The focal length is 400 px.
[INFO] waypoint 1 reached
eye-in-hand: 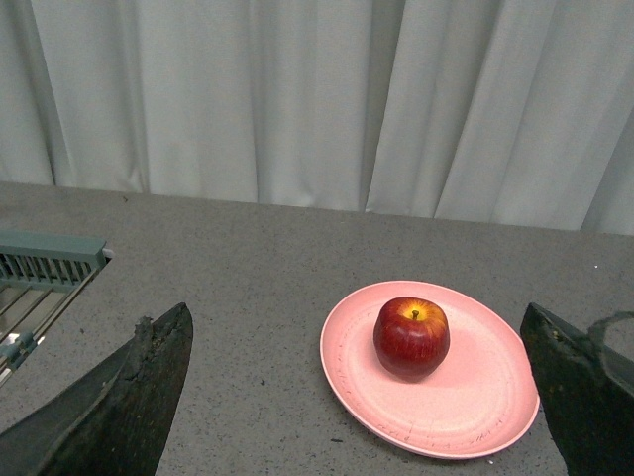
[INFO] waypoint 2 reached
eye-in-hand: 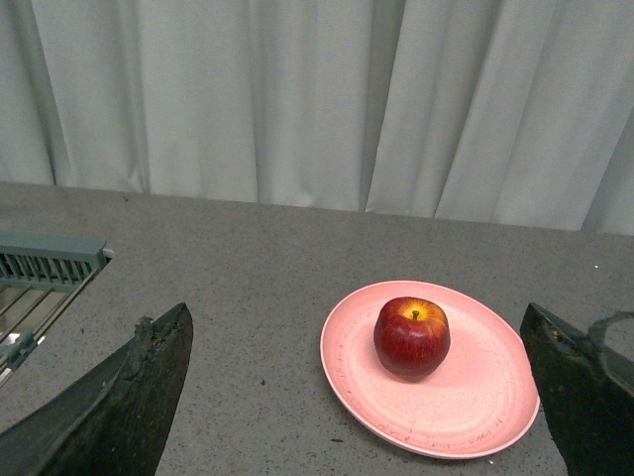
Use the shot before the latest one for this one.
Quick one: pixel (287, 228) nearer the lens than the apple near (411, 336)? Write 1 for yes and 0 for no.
0
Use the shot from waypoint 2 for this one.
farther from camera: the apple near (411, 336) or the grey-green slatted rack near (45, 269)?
The grey-green slatted rack
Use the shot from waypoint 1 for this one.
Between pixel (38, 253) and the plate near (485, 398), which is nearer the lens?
The plate near (485, 398)
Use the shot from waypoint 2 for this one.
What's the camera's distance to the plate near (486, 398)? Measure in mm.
400 mm
